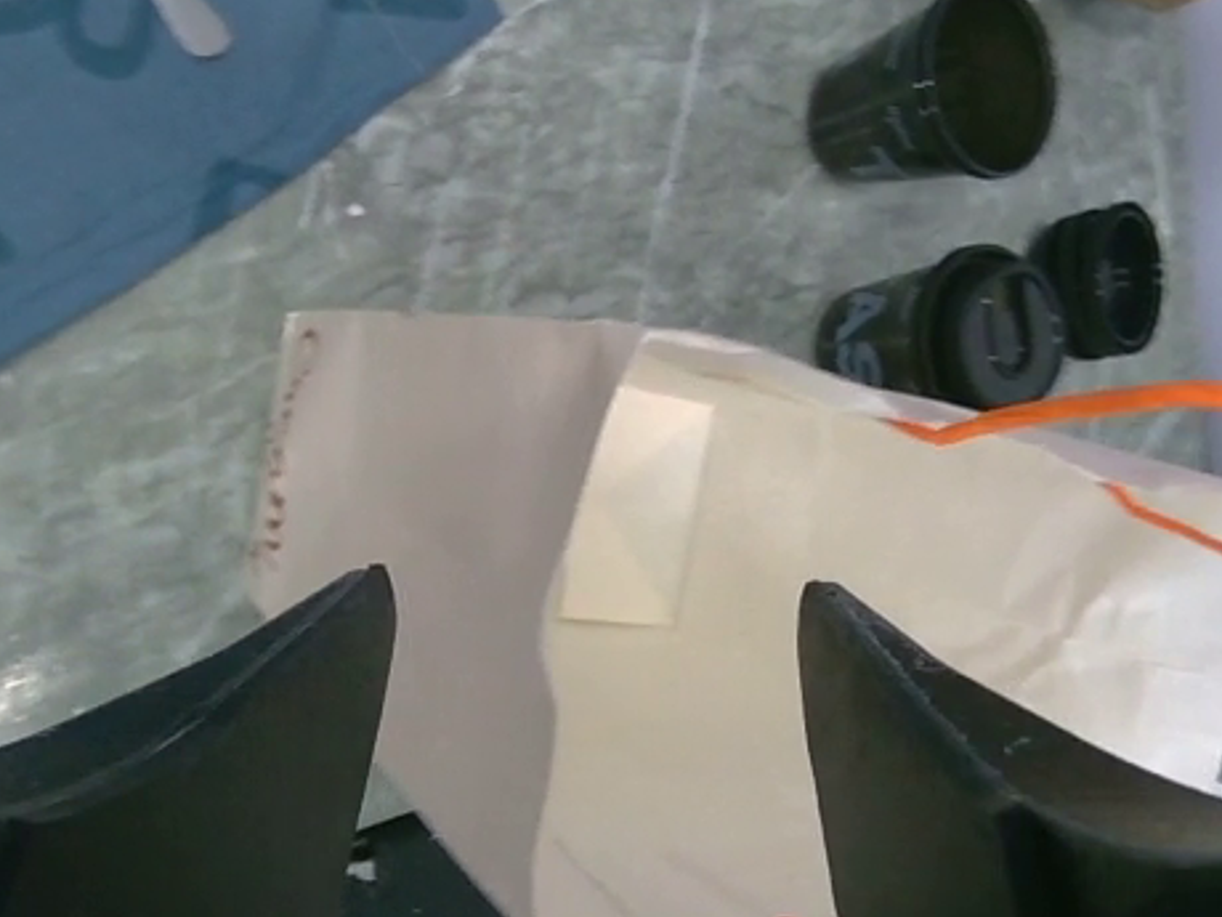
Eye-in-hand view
### In the camera's frame, with x right, y down, z forward, what is the (x, y, z) position of the dark cup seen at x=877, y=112 in millimetres?
[114, -168, 486]

